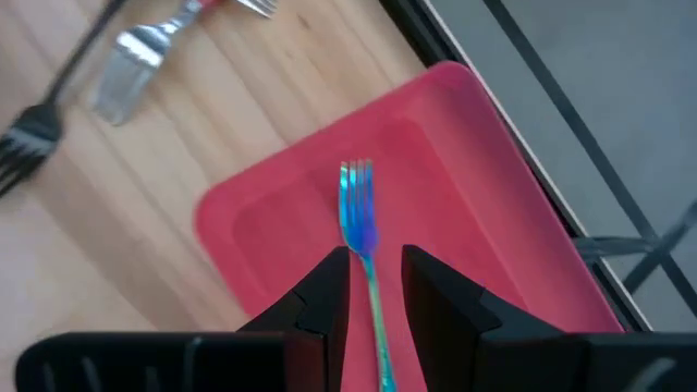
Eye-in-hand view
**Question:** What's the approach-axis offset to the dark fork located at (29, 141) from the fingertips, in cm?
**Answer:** About 11.3 centimeters along the axis.

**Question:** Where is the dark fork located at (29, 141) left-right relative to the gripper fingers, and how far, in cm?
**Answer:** 20.1 centimeters to the left to line up with the dark fork located at (29, 141).

